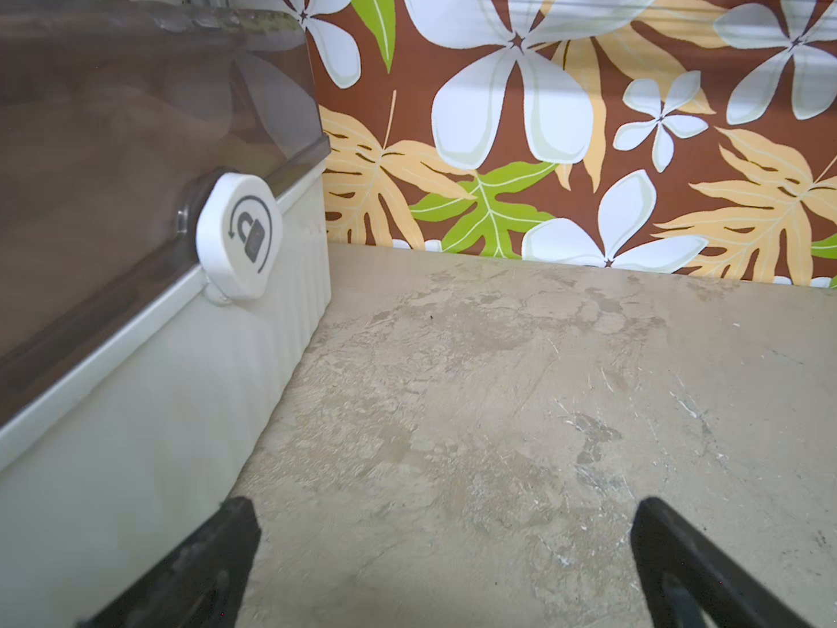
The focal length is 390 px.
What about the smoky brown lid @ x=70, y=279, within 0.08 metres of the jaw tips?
No

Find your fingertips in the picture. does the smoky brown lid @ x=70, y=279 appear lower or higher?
Higher

